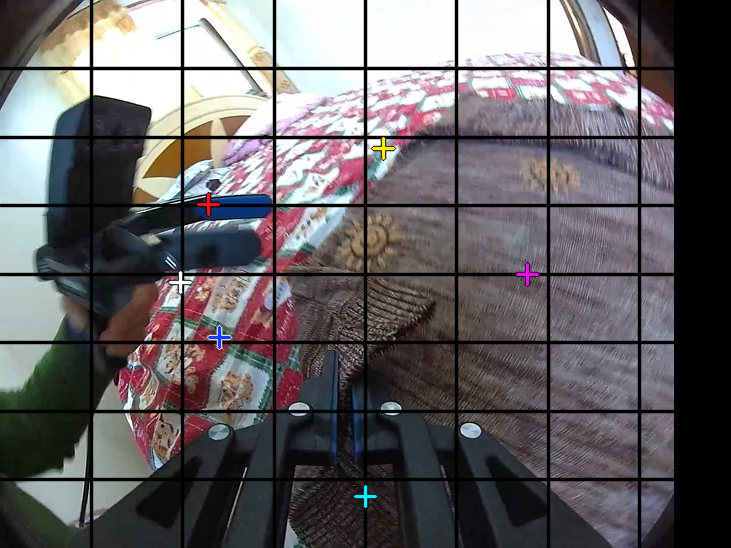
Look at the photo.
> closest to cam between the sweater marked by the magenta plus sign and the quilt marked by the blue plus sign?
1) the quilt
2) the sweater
2
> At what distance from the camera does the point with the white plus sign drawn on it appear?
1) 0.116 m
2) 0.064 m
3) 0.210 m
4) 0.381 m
4
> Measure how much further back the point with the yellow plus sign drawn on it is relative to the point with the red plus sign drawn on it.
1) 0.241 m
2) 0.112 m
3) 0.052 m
2
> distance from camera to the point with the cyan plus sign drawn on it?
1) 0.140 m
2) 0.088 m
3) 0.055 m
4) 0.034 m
2
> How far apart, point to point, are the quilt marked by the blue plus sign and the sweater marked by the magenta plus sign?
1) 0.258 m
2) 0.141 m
1
